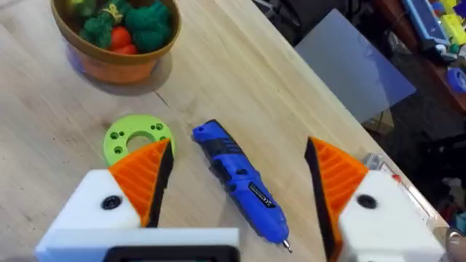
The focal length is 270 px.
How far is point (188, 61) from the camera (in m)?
0.447
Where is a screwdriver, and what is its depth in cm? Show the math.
Position in the image: (240, 178)
Edge pixels: (202, 125), (284, 241)
Apparent size = √((284 - 202)² + (241 - 125)²) = 142 px
Real size ≈ 20.1 cm
Distance from the camera = focal length × real size / apparent size = 270 × 20.1 / 142 = 38.2 cm
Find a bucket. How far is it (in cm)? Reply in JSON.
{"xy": [116, 62], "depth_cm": 30.0}
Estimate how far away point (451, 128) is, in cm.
260.2
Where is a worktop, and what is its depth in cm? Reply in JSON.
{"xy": [44, 145], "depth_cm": 31.3}
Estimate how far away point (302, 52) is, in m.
1.460
